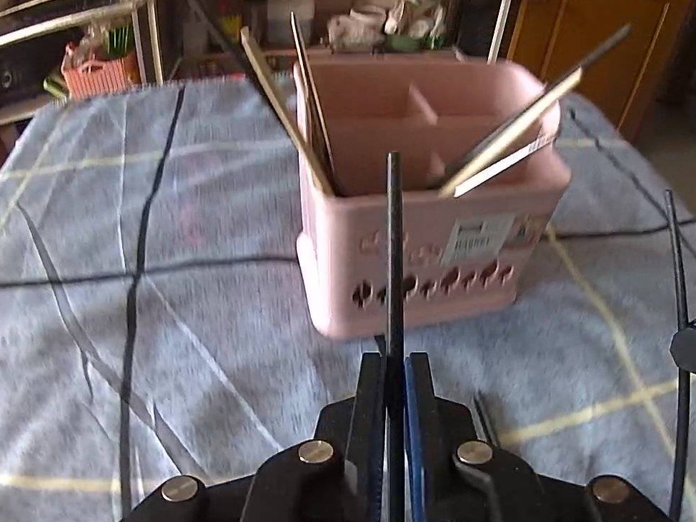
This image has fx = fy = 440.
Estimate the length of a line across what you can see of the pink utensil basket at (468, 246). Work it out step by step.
Physical span ≈ 17.0 cm
Edges: (429, 323), (438, 60)
Apparent span = sqrt((438 - 429)^2 + (323 - 60)^2) = 263 px
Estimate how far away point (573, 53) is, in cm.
140.8
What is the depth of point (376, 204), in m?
0.203
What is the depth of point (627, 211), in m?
0.408
